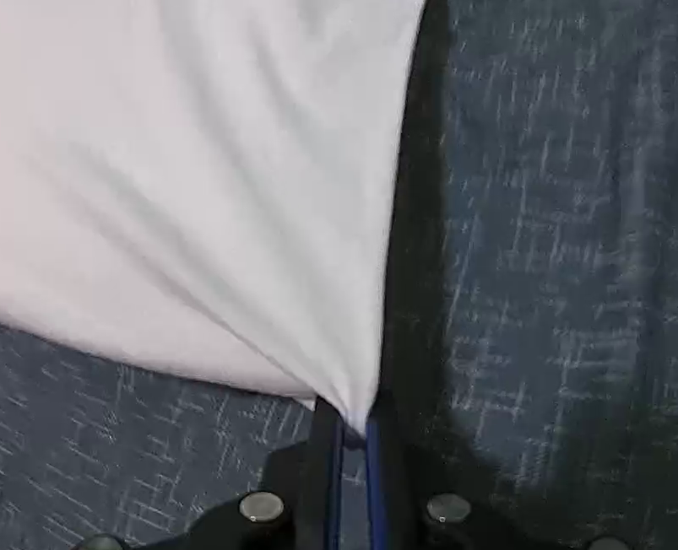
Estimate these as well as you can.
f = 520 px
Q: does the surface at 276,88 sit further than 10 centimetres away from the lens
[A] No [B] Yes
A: [B] Yes
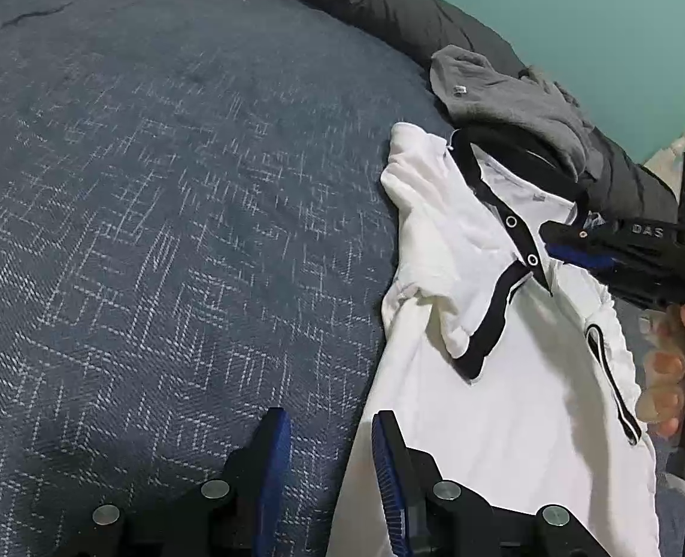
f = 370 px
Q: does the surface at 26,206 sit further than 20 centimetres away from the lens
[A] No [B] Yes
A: [A] No
